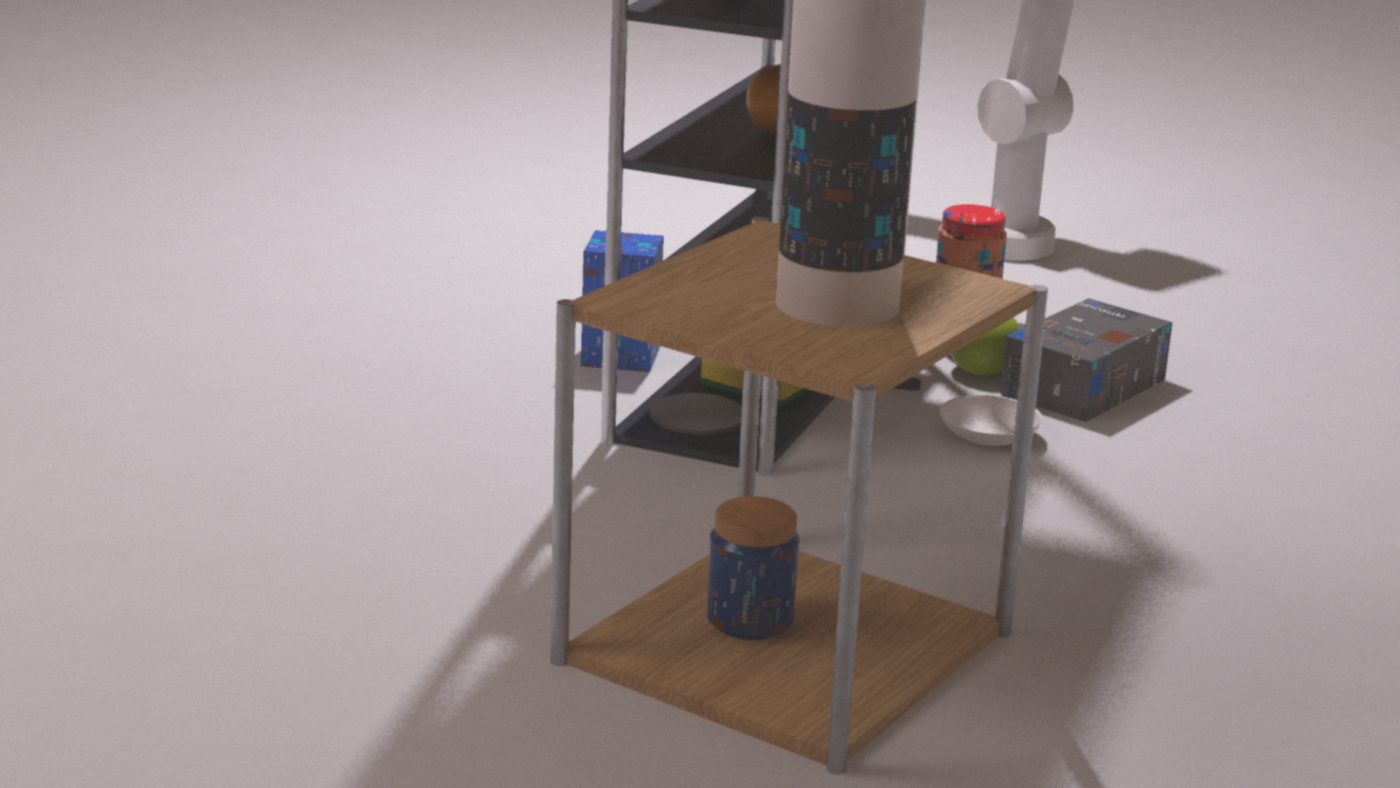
* **greater camera distance (the box at (x=1092, y=358), the jar at (x=753, y=568)):** the box
* **nearer item, the spot at pixel (x=715, y=665) vs the spot at pixel (x=984, y=353):** the spot at pixel (x=715, y=665)
* **greater camera distance (the coaster at (x=697, y=413), the spot at pixel (x=924, y=645)):** the coaster at (x=697, y=413)
* **depth to the bowl at (x=984, y=418):** 2.13 m
